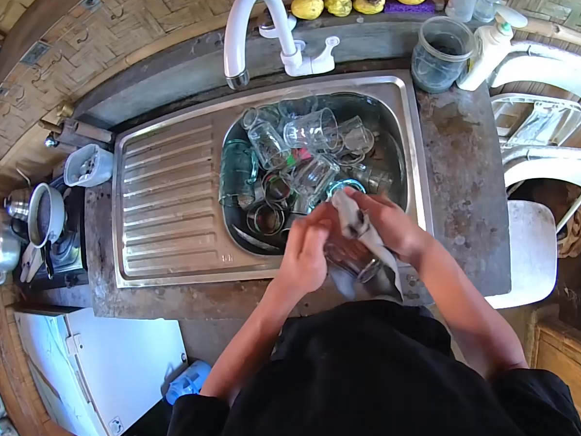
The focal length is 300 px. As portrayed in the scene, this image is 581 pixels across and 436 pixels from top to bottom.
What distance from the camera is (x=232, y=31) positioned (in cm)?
25.3

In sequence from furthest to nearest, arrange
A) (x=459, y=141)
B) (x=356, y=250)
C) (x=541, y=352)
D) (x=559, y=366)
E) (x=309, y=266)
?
(x=541, y=352), (x=559, y=366), (x=459, y=141), (x=356, y=250), (x=309, y=266)

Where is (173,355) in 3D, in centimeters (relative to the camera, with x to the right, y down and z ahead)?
(-65.9, 69.6, 138.8)

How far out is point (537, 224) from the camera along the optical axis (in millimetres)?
798

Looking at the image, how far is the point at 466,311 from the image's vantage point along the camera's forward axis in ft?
1.042

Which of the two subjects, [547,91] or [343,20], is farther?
[547,91]

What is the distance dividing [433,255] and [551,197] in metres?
1.132

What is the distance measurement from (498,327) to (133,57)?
841 millimetres

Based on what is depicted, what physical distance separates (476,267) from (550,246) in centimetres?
63.2

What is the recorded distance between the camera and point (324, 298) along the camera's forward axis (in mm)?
543

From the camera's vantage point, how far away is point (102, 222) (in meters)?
0.694

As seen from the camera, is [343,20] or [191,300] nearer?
[343,20]

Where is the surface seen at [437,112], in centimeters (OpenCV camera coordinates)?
(27.9, -21.8, 51.3)

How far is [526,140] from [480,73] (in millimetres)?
460

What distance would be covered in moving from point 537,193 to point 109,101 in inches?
60.59

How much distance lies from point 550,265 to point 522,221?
0.661ft

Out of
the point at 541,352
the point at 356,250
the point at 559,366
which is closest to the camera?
the point at 356,250

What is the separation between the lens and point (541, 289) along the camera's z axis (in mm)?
757

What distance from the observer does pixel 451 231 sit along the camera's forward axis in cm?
49.4

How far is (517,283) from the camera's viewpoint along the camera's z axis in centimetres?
80.0

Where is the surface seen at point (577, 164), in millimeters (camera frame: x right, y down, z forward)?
(821, -194, 562)

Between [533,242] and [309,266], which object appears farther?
[533,242]

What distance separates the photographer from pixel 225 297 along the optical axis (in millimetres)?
596
